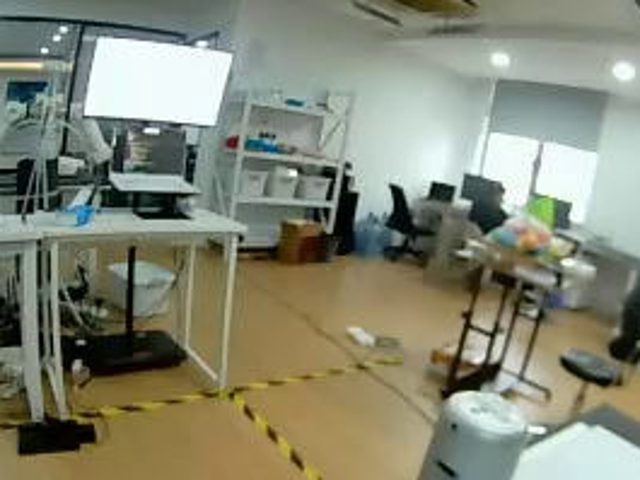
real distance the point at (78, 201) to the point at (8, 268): 1.5 m
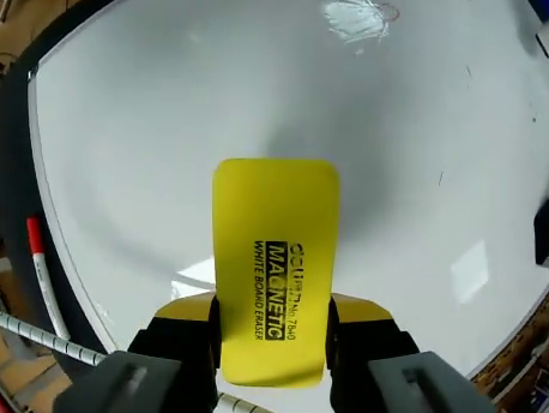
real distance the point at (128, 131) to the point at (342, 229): 0.2 m
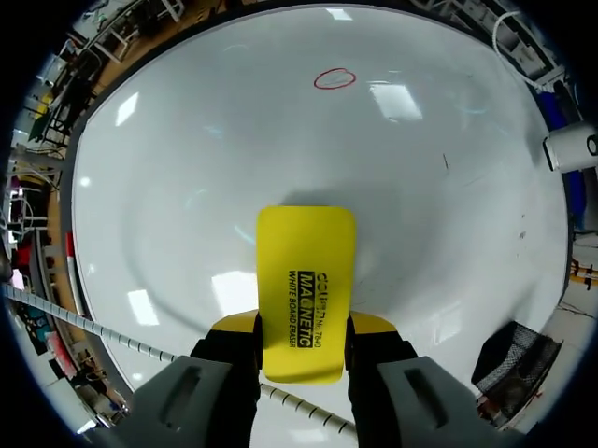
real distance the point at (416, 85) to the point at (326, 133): 0.1 m
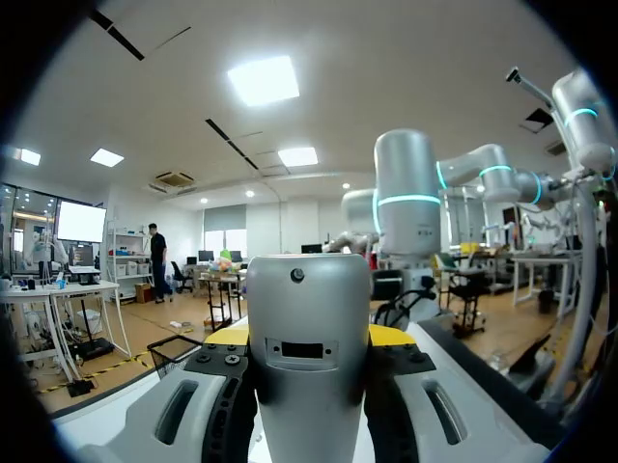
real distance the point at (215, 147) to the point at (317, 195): 3.2 m
